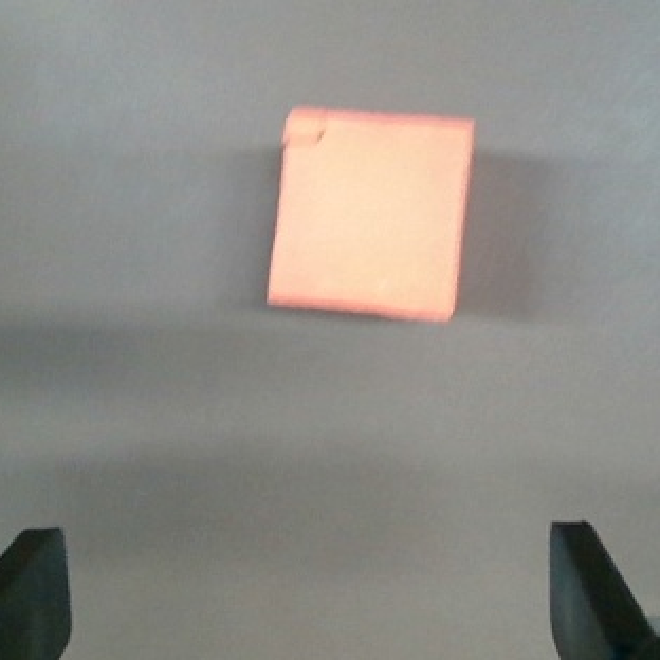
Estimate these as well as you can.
Q1. gripper aperture needed for the orange block located at x=375, y=182? No need to be exact. Don't use digits.
A1. fifty-nine millimetres

